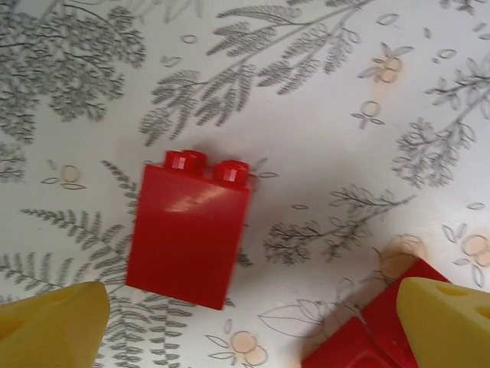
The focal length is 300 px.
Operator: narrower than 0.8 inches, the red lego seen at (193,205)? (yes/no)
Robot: no
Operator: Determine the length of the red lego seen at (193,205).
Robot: 4.9 centimetres
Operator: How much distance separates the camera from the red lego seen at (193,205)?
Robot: 8.7 centimetres
